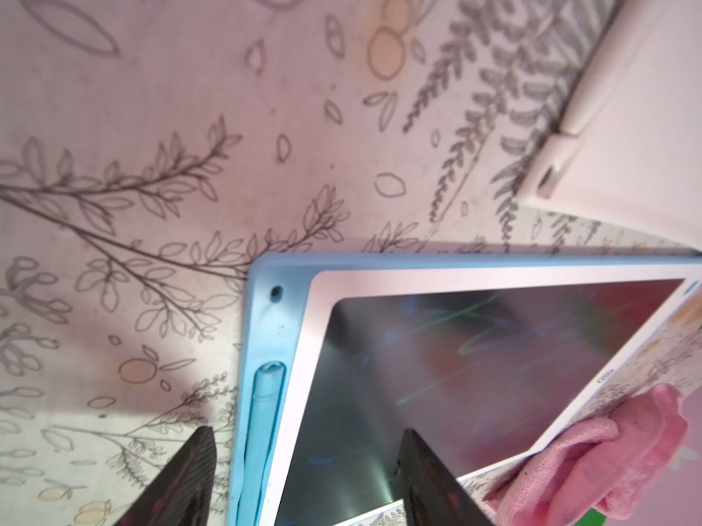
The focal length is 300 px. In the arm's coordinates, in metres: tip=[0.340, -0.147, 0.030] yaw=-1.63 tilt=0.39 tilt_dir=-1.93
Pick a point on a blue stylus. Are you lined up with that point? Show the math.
Blue stylus: pixel (265, 409)
Spot straight below the gripper: (301, 400)
Offset right in the image ≈ -0.013 m
Offset up in the image ≈ 0.001 m
Image right, in the arm's axes = (cos(yaw), sin(yaw)) = (cos(-1.63), sin(-1.63)) = (-0.059, -0.998)
Image up, in the arm's axes = (-sin(yaw), cos(yaw)) = (0.998, -0.059)
Move = offset right × image right + offset up × image up = -0.013 × (-0.059, -0.998) + 0.001 × (0.998, -0.059) = (0.002, 0.013) m
Goal = tip + move = (0.340, -0.147) + (0.002, 0.013) = (0.342, -0.134) m
Distance to move = √(0.002² + 0.013²) = 0.013 m
Lined up (within 0.02 m)? 0.013 < 0.02, so yes
